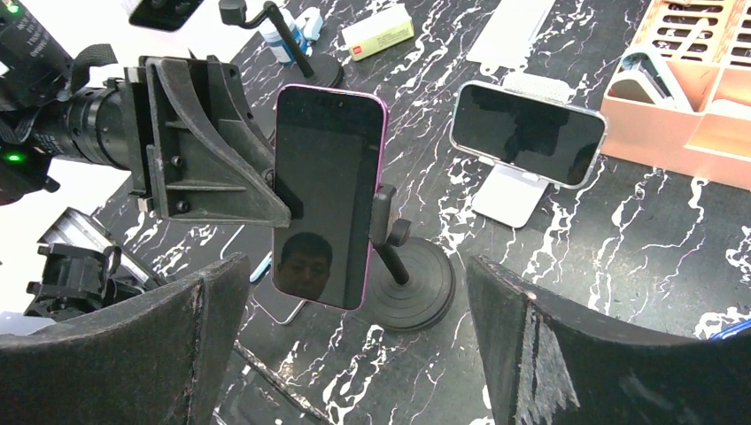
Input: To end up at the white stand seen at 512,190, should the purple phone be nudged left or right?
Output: right
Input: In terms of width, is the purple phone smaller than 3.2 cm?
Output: no
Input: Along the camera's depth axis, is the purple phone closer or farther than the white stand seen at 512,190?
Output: closer
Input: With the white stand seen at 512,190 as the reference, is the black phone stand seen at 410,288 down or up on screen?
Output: down
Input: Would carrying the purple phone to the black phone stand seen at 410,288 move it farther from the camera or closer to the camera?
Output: farther
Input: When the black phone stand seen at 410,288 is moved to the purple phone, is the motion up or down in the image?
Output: up
